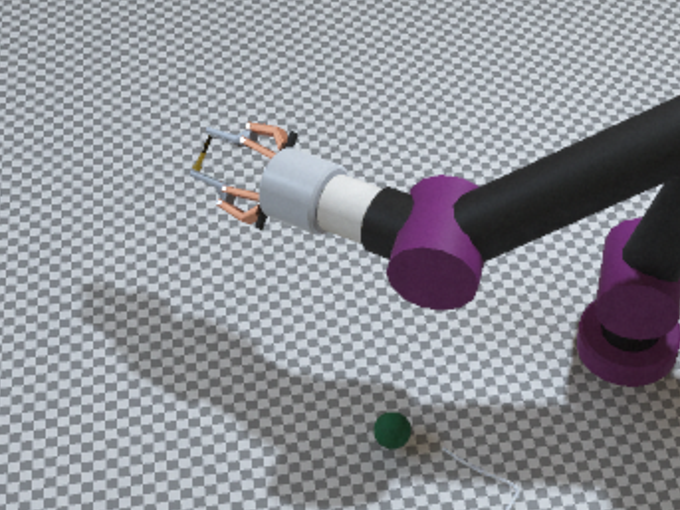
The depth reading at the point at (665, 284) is 4.0 ft.
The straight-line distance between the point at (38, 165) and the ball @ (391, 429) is 2.0 ft.
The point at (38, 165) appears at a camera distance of 5.3 ft.
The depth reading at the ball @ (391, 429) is 4.1 ft.
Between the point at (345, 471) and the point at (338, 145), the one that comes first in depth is the point at (345, 471).
